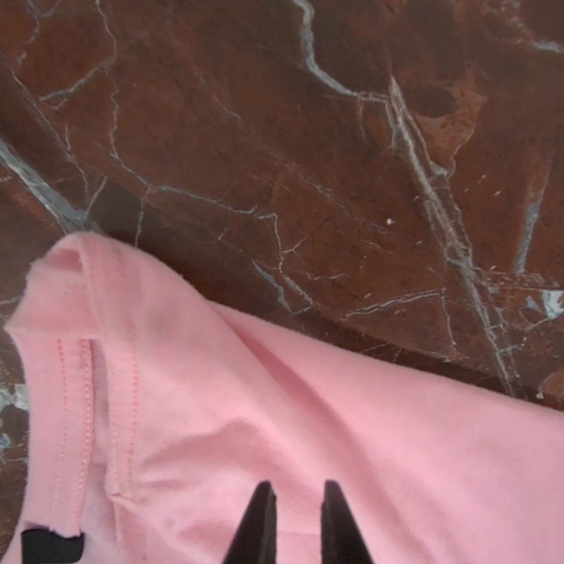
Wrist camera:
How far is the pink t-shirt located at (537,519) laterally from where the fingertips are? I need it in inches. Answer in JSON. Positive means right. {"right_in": 3.7}
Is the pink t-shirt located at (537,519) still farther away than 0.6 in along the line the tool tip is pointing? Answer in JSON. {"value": true}
